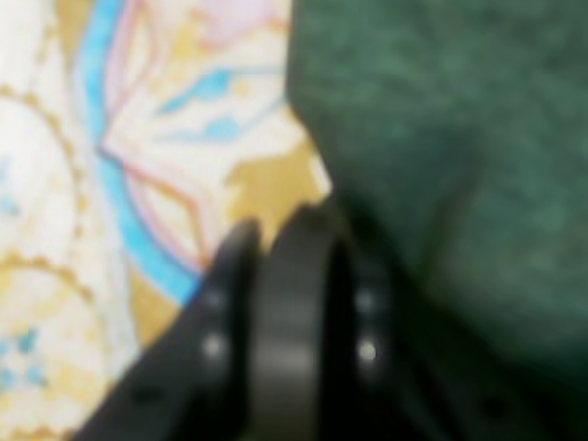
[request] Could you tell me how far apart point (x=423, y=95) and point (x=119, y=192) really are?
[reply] My estimate is 1.9 inches.
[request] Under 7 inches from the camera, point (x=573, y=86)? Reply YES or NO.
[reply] YES
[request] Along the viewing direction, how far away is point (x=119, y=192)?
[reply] About 4.9 inches.
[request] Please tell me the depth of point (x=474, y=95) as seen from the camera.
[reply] It's about 4.5 inches away.
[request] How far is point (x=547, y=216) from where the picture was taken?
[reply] 4.4 inches, roughly.
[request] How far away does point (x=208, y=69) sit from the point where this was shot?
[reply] Roughly 4.9 inches from the viewpoint.
